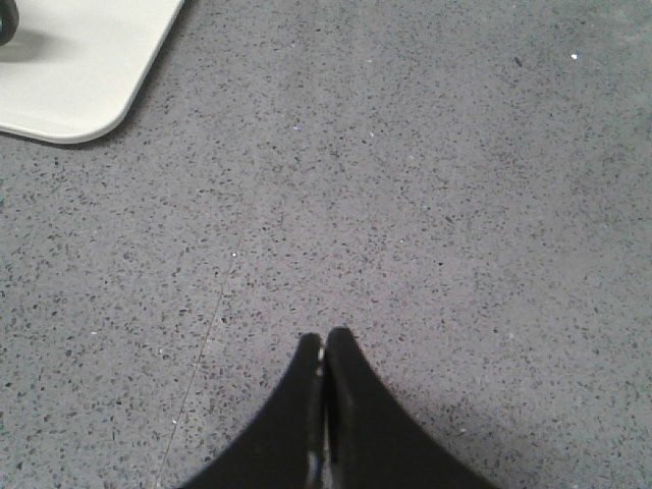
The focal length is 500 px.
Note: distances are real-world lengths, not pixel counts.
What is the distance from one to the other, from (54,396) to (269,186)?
0.159 metres

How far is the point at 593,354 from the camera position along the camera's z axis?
0.934 feet

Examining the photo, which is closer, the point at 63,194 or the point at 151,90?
the point at 63,194

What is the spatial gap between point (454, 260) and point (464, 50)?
195mm

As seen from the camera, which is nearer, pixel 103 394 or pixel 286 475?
pixel 286 475

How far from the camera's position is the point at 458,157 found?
0.346 meters

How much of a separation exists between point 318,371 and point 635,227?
12.61 inches

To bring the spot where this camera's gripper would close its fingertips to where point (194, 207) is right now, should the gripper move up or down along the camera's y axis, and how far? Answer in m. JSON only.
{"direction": "up", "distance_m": 0.047}

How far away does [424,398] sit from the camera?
259 millimetres

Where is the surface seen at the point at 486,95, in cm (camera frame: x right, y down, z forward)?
(12.4, -10.4, 38.2)

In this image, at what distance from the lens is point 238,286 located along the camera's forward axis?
0.908 ft

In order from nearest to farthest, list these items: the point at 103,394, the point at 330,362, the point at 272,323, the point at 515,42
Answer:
the point at 330,362, the point at 103,394, the point at 272,323, the point at 515,42

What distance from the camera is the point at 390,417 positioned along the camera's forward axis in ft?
0.255

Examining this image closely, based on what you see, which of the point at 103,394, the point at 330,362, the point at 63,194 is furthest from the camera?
the point at 63,194

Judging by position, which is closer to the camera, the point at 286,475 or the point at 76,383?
the point at 286,475

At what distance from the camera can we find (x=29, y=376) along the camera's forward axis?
240mm

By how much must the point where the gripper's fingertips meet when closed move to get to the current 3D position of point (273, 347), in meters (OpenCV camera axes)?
(-0.029, 0.028, 0.146)

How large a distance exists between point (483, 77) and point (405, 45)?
6.6cm

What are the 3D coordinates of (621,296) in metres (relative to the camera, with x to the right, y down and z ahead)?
(0.181, 0.039, 0.307)

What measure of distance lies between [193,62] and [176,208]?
4.86 inches

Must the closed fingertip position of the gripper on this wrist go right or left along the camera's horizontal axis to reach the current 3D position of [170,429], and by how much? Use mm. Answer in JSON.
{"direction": "left", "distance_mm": 74}

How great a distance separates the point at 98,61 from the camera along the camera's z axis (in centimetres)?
34.5

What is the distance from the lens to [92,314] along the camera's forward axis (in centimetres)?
25.9

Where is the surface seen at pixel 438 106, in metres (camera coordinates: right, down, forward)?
(0.085, -0.093, 0.370)

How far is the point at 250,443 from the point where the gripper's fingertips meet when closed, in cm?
4.7

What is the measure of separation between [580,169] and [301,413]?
340 millimetres

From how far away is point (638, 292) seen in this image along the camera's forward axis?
309 millimetres
